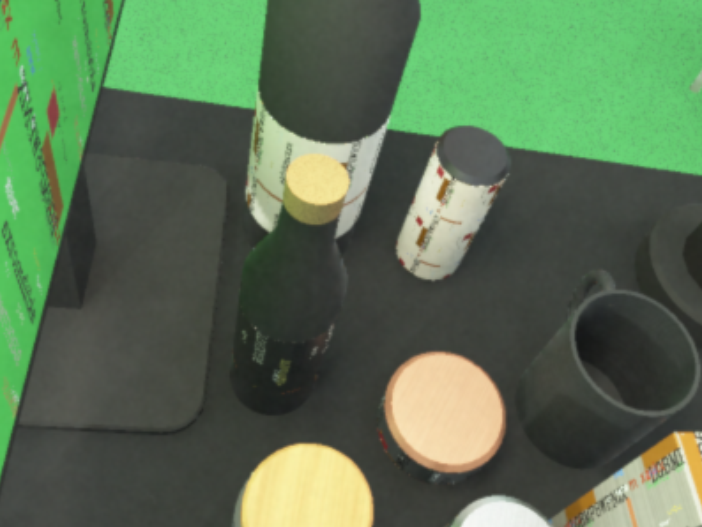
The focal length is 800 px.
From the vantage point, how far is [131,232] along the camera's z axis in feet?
1.976

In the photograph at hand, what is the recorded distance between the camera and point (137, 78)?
1.865 metres

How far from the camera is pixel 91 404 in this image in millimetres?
532

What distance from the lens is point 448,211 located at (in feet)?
1.820

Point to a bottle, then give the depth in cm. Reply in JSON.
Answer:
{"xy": [333, 46], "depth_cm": 42.3}

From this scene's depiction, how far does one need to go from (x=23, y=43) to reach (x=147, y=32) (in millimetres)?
1737

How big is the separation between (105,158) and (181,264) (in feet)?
0.372

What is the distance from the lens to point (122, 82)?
185.3cm

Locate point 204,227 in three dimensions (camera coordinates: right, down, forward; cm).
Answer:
(-11.2, -2.8, 61.5)

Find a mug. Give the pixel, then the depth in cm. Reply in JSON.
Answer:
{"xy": [619, 361], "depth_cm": 59.3}

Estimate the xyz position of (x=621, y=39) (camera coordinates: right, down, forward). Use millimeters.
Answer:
(783, -648, 2254)

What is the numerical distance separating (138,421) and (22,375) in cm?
16.1

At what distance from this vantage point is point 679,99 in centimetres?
216.1

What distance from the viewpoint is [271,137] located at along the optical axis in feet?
1.662

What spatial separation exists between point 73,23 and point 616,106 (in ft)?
6.326

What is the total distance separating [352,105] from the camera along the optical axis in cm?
46.3
